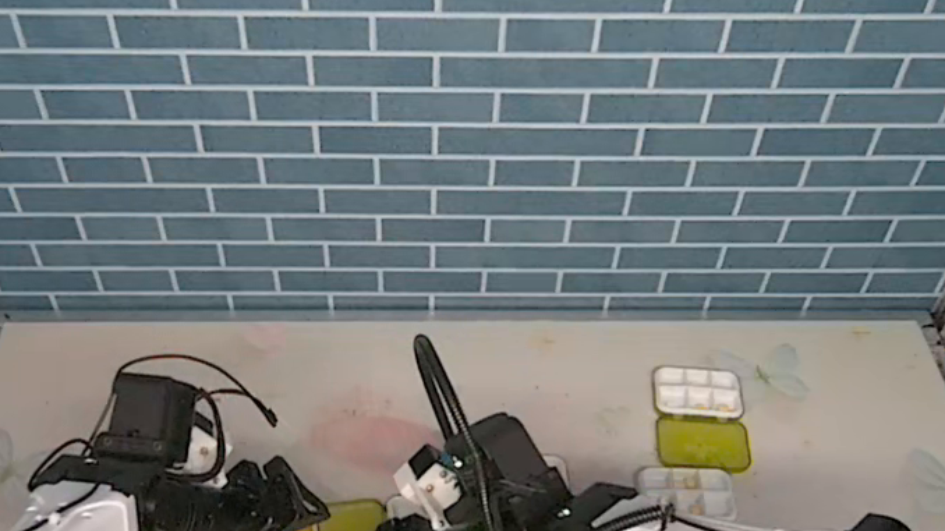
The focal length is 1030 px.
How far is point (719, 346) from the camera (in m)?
1.219
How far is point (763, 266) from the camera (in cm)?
122.1
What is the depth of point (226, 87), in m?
1.033
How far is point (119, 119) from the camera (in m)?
1.060
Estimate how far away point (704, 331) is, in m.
1.261
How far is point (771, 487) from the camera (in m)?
1.080
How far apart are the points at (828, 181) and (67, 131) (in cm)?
81.7
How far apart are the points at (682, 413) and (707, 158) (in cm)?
27.7
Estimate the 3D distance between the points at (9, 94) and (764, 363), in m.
0.873
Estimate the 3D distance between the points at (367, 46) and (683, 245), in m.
0.437
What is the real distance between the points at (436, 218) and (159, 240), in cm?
32.3
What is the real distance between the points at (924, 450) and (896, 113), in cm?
36.1
